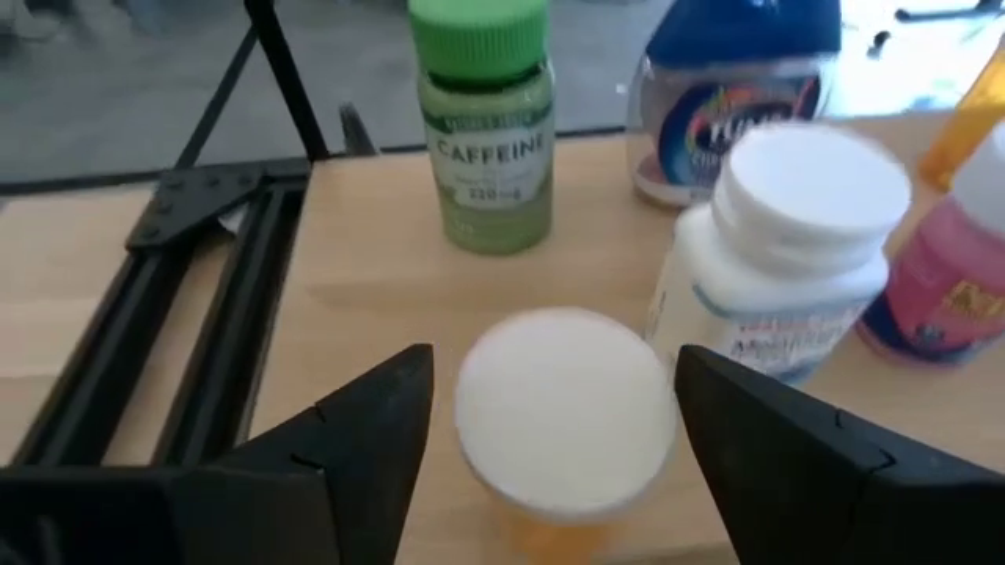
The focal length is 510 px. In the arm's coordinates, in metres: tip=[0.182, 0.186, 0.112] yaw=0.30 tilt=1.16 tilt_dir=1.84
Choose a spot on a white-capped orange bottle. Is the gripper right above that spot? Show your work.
White-capped orange bottle: at (564, 411)
Spot straight below the gripper: (553, 375)
Gap right in the image ≈ 0.001 m
Gap up in the image ≈ -0.010 m
Image right, in the arm's axes = (cos(yaw), sin(yaw)) = (cos(0.30), sin(0.30)) = (0.955, 0.296)
Image up, in the arm's axes = (-sin(yaw), cos(yaw)) = (-0.296, 0.955)
Move = gap right * image right + gap up * image up = 0.001 * (0.955, 0.296) + (-0.010) * (-0.296, 0.955) = (0.004, -0.009) m
Target = tip + move = (0.182, 0.186) + (0.004, -0.009) = (0.186, 0.177) m
Distance to move = sqrt(0.004^2 + (-0.009)^2) = 0.010 m
Lined up (within 0.02 m)? 0.010 < 0.02, so yes
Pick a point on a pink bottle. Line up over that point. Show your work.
Pink bottle: at (950, 269)
Spot straight below the gripper: (553, 375)
Gap right in the image ≈ 0.118 m
Gap up in the image ≈ 0.042 m
Image right, in the arm's axes = (cos(yaw), sin(yaw)) = (cos(0.30), sin(0.30)) = (0.955, 0.296)
Image up, in the arm's axes = (-sin(yaw), cos(yaw)) = (-0.296, 0.955)
Move = gap right * image right + gap up * image up = 0.118 * (0.955, 0.296) + 0.042 * (-0.296, 0.955) = (0.100, 0.075) m
Target = tip + move = (0.182, 0.186) + (0.100, 0.075) = (0.282, 0.261) m
Distance to move = sqrt(0.100^2 + 0.075^2) = 0.125 m
Lined up already (within 0.02 m)? 0.125 >= 0.02, so no
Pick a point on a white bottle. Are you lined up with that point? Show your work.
White bottle: at (785, 250)
Spot straight below the gripper: (553, 375)
Gap right in the image ≈ 0.050 m
Gap up in the image ≈ 0.021 m
Image right, in the arm's axes = (cos(yaw), sin(yaw)) = (cos(0.30), sin(0.30)) = (0.955, 0.296)
Image up, in the arm's axes = (-sin(yaw), cos(yaw)) = (-0.296, 0.955)
Move = gap right * image right + gap up * image up = 0.050 * (0.955, 0.296) + 0.021 * (-0.296, 0.955) = (0.042, 0.035) m
Target = tip + move = (0.182, 0.186) + (0.042, 0.035) = (0.224, 0.221) m
Distance to move = sqrt(0.042^2 + 0.035^2) = 0.055 m
Lined up (within 0.02 m)? 0.055 >= 0.02, so no
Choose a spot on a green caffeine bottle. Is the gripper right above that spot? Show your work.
Green caffeine bottle: at (486, 116)
Spot straight below the gripper: (553, 375)
Gap right in the image ≈ -0.017 m
Gap up in the image ≈ 0.086 m
Image right, in the arm's axes = (cos(yaw), sin(yaw)) = (cos(0.30), sin(0.30)) = (0.955, 0.296)
Image up, in the arm's axes = (-sin(yaw), cos(yaw)) = (-0.296, 0.955)
Move = gap right * image right + gap up * image up = -0.017 * (0.955, 0.296) + 0.086 * (-0.296, 0.955) = (-0.042, 0.077) m
Target = tip + move = (0.182, 0.186) + (-0.042, 0.077) = (0.140, 0.263) m
Distance to move = sqrt((-0.042)^2 + 0.077^2) = 0.088 m
Lined up (within 0.02 m)? 0.088 >= 0.02, so no
